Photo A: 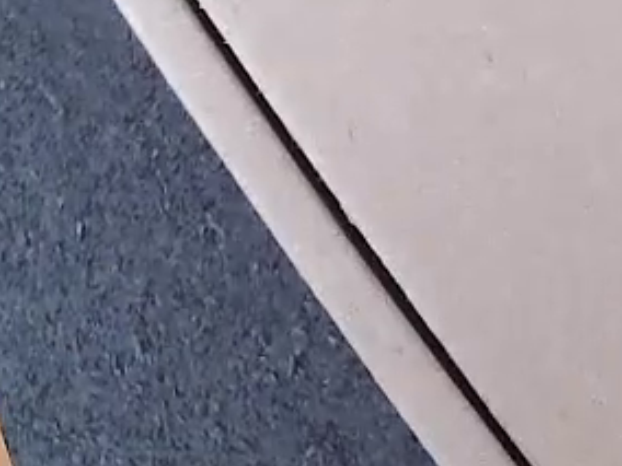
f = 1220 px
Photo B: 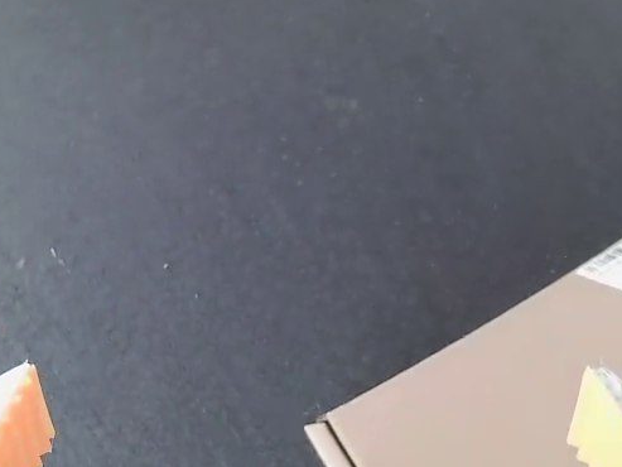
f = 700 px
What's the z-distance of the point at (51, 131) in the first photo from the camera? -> Around 22.4 cm.
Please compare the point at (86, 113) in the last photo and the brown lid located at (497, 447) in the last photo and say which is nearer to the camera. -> That's the brown lid located at (497, 447) in the last photo.
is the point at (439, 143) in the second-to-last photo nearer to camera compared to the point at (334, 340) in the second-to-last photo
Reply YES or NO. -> YES
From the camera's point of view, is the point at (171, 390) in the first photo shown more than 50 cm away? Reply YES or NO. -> NO
